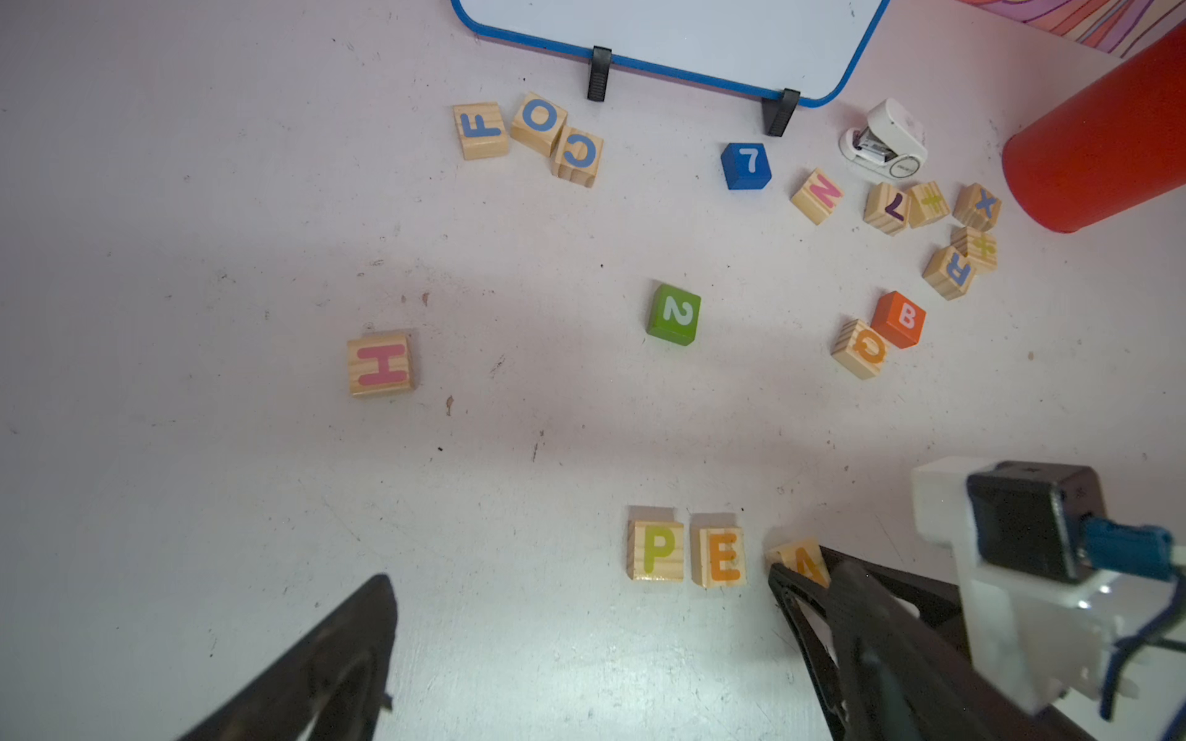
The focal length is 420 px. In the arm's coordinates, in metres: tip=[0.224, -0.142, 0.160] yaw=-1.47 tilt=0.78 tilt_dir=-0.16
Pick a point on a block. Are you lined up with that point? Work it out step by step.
Block: at (377, 353)
Going straight down, the gripper lands at: (527, 535)
Error right in the picture ≈ -0.086 m
Error up in the picture ≈ 0.091 m
Picture right, in the arm's axes = (cos(yaw), sin(yaw)) = (cos(-1.47), sin(-1.47)) = (0.101, -0.995)
Picture up, in the arm's axes = (-sin(yaw), cos(yaw)) = (0.995, 0.101)
Move = error right × picture right + error up × picture up = -0.086 × (0.101, -0.995) + 0.091 × (0.995, 0.101) = (0.082, 0.095) m
New position = tip + move = (0.224, -0.142) + (0.082, 0.095) = (0.306, -0.047) m
Length of the move = √(0.082² + 0.095²) = 0.125 m
Lined up (within 0.02 m)? 0.125 ≥ 0.02, so no
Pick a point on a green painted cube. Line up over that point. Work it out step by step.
Green painted cube: at (677, 304)
Going straight down, the gripper lands at: (527, 535)
Error right in the picture ≈ 0.091 m
Error up in the picture ≈ 0.134 m
Picture right, in the arm's axes = (cos(yaw), sin(yaw)) = (cos(-1.47), sin(-1.47)) = (0.101, -0.995)
Picture up, in the arm's axes = (-sin(yaw), cos(yaw)) = (0.995, 0.101)
Move = error right × picture right + error up × picture up = 0.091 × (0.101, -0.995) + 0.134 × (0.995, 0.101) = (0.143, -0.077) m
New position = tip + move = (0.224, -0.142) + (0.143, -0.077) = (0.367, -0.219) m
Length of the move = √(0.143² + (-0.077)²) = 0.162 m
Lined up to begin with (within 0.02 m)? 0.162 ≥ 0.02, so no
